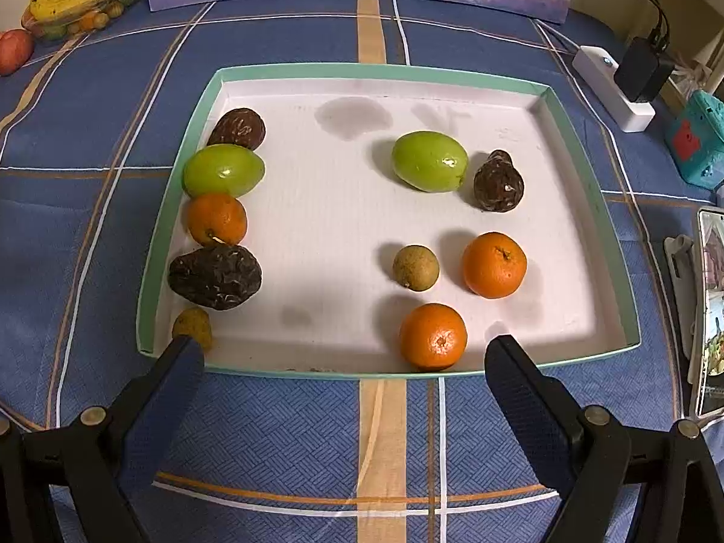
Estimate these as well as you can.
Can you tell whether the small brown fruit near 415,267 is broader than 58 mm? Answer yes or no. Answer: no
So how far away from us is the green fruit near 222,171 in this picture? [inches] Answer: 8.6
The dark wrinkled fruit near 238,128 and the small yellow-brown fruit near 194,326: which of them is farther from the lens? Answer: dark wrinkled fruit
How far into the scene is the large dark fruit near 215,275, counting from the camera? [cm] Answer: 18.4
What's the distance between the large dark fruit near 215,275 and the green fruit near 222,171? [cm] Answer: 7.0
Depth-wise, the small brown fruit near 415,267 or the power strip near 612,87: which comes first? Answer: small brown fruit
